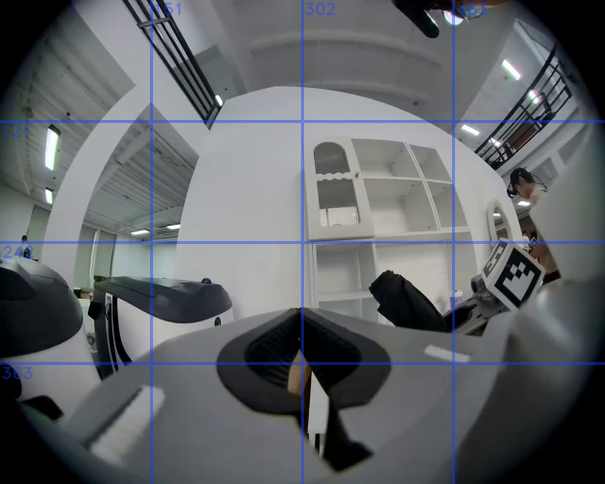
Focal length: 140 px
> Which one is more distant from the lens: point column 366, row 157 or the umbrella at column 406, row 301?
point column 366, row 157
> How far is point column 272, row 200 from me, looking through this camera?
approximately 96.7 cm
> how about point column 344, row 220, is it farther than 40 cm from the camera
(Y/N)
Y
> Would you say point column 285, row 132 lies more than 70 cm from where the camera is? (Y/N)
Y
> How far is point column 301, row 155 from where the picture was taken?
approximately 104.4 cm
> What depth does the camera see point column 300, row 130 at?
approximately 113.3 cm
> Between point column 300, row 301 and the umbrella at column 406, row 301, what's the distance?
approximately 68.2 cm
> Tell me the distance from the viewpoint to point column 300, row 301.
approximately 78.3 cm
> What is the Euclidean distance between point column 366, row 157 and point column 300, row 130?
approximately 67.4 cm
